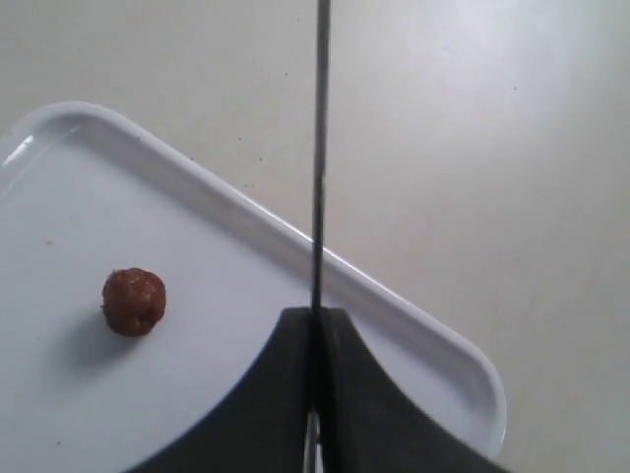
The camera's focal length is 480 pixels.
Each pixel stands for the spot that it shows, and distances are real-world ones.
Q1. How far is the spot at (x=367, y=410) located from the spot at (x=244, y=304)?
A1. That's roughly 6.1 in.

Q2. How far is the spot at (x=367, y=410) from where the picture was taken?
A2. 2.9 in or so.

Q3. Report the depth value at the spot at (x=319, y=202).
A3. 10.1 in or so.

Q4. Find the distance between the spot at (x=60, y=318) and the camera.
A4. The spot at (x=60, y=318) sits about 7.8 in away.

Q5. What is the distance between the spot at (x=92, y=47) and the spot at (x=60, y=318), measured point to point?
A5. roughly 5.2 in

